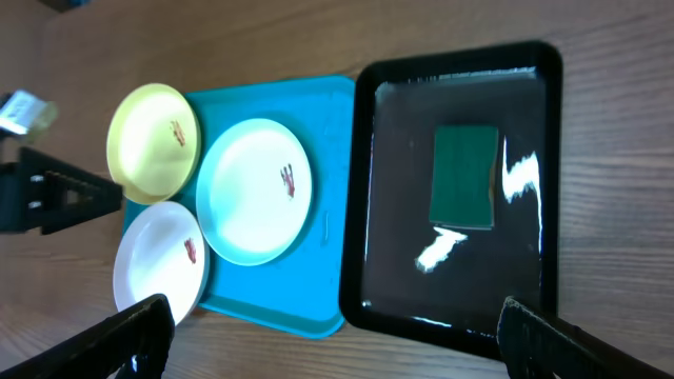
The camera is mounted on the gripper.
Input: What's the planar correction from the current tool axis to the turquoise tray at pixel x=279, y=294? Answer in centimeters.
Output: To line the gripper up with the turquoise tray at pixel x=279, y=294 in its own frame, it should move 6.8 centimeters to the left and 21.9 centimeters down.
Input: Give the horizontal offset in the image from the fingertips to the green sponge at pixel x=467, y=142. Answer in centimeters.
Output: It's 11.9 centimeters to the right.
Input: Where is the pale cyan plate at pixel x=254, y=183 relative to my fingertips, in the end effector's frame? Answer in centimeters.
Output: Move 10.8 centimeters to the left, 11.1 centimeters down and 34.1 centimeters forward.
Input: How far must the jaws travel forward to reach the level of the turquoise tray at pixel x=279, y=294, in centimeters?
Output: Something like 25.3 centimeters.
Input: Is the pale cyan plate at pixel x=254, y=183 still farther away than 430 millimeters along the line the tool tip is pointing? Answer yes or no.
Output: no
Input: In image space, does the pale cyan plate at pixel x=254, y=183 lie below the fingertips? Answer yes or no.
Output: No.
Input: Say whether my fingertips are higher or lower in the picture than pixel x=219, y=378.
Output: The fingertips are higher in the picture.
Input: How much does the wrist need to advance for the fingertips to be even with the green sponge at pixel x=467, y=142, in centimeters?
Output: Close to 22.8 centimeters.
